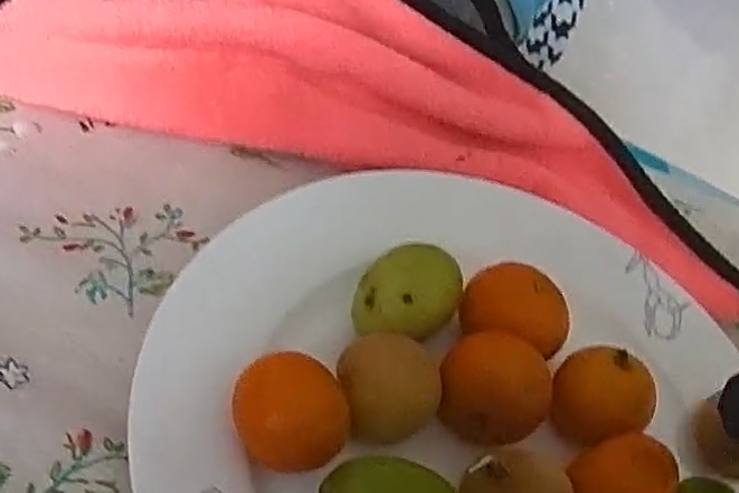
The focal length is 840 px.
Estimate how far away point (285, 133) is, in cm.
27.1
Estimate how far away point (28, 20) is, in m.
0.223
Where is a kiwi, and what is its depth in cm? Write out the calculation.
Location: (390, 379)
Endpoints: (377, 332), (404, 438)
Span in the image = sqrt((404 - 377)**2 + (438 - 332)**2) = 109 px
Real span ~ 2.8 cm
Distance = focal length * real span / span in the image = 840 * 2.8 / 109 = 21.6 cm
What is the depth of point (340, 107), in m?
0.276
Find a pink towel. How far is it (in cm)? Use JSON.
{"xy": [296, 46], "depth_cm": 26.5}
